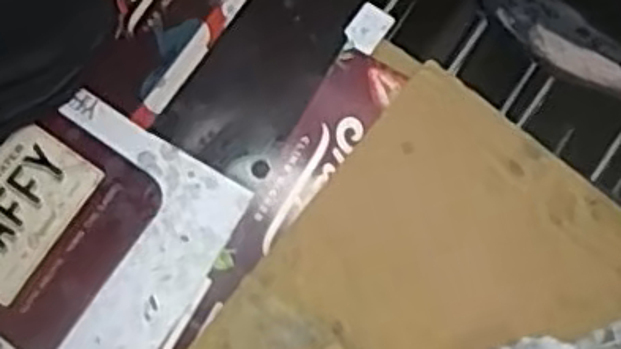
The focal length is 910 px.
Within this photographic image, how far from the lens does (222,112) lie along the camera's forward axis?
61.7 centimetres

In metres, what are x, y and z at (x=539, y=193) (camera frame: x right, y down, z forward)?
(0.149, 0.012, 0.591)

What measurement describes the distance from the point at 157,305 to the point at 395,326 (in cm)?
15.3

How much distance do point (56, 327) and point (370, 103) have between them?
0.819 feet

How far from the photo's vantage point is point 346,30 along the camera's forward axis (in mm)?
618

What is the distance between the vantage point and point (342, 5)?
62.1cm

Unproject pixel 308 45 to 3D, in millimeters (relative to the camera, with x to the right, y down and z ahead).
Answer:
(-1, -88, 620)

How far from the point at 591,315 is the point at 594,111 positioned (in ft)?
1.041

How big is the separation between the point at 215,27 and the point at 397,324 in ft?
0.768

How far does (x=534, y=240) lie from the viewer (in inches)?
23.05

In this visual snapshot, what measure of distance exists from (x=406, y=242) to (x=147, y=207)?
6.71 inches

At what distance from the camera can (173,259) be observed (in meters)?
0.594

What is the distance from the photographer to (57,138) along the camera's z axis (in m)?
0.623

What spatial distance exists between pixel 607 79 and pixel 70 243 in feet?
1.234

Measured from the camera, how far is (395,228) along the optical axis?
1.946ft

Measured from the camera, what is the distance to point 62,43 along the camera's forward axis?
0.574 metres

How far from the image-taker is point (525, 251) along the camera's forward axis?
0.585m

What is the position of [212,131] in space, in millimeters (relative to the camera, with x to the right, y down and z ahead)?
(-65, -29, 614)
